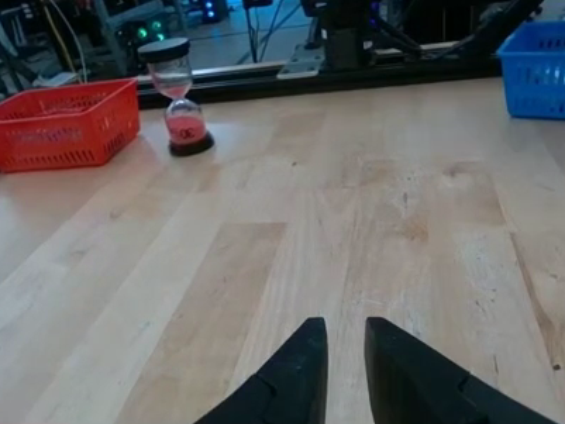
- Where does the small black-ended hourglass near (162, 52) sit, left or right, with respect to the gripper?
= left
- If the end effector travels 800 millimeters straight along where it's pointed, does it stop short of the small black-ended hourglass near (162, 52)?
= No.
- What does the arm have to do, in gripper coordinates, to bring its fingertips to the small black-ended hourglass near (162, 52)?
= 130 millimeters left, 84 millimeters up, 333 millimeters forward.
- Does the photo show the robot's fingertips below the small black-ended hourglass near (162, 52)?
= Yes.
